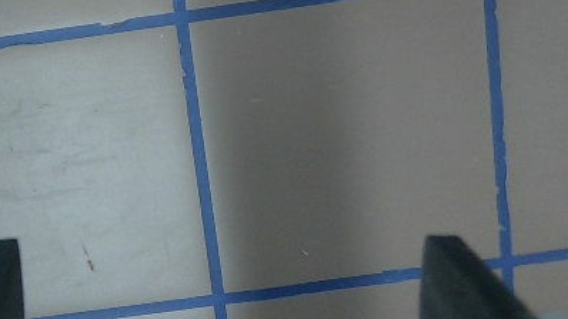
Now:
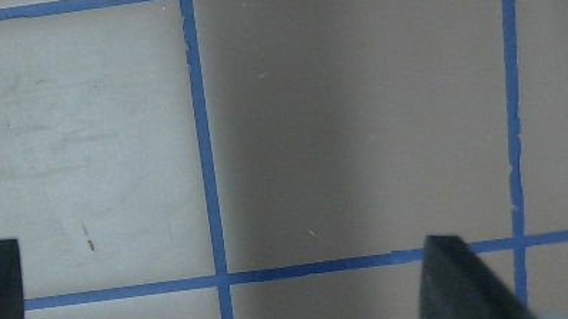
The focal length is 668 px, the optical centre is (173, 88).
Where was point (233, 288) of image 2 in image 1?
[229, 308]
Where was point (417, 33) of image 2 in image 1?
[405, 59]
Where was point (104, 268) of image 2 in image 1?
[103, 288]
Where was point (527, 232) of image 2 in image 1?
[515, 252]
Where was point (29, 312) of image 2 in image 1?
out of view
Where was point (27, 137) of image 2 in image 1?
[29, 160]
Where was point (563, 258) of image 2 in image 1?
[550, 278]
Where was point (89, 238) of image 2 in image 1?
[88, 258]
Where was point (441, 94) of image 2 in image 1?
[429, 118]
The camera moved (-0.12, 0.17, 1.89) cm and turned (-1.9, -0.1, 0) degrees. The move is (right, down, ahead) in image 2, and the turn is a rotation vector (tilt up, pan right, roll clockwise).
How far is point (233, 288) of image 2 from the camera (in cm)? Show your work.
Match in image 1: (229, 308)
Lens distortion: small
Corrected for the turn = (229, 308) rotated by (1.9, 0.1, 0) degrees = (230, 284)
Parallax in y = 284 - 288 = -4 px, too small to triangulate
Depth by eye ≈ 54.3 cm
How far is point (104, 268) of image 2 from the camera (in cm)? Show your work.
Match in image 1: (103, 288)
Lens distortion: small
Corrected for the turn = (103, 288) rotated by (1.9, 0.1, 0) degrees = (105, 264)
Parallax in y = 264 - 268 = -4 px, too small to triangulate
Depth by eye ≈ 54.1 cm
